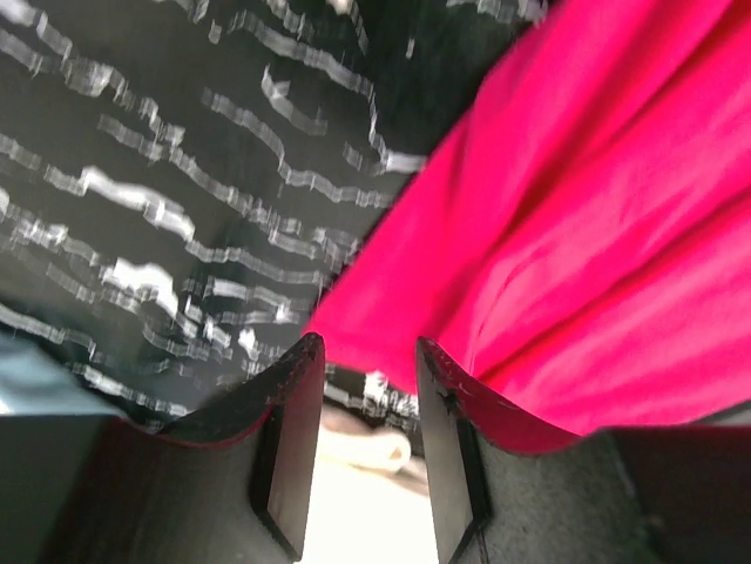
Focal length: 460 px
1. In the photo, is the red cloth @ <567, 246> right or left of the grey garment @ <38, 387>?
right
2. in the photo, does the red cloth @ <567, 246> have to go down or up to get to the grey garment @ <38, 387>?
down
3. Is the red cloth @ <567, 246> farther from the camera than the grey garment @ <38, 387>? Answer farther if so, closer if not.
closer
